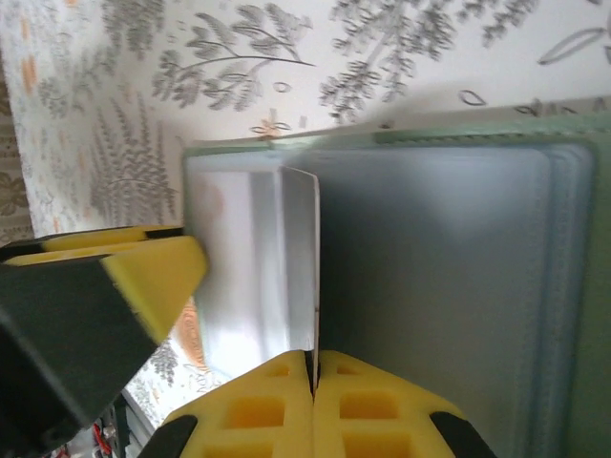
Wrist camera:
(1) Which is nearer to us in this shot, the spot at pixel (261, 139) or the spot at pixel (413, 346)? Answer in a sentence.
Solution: Pretty sure it's the spot at pixel (413, 346).
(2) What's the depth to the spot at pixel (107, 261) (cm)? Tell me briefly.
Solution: 11.8 centimeters or so.
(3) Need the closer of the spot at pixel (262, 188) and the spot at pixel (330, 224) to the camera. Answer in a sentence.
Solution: The nearer one is the spot at pixel (330, 224).
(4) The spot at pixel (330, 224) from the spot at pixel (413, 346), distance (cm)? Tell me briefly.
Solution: Around 4.1 centimeters, point to point.
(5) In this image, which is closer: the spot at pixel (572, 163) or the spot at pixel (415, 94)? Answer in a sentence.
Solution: It looks like the spot at pixel (572, 163) is nearer.
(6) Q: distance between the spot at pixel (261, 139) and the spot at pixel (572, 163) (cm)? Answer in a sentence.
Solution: It comes to 9.2 centimeters.
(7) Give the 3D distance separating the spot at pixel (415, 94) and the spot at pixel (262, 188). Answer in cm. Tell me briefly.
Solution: ~6.4 centimeters
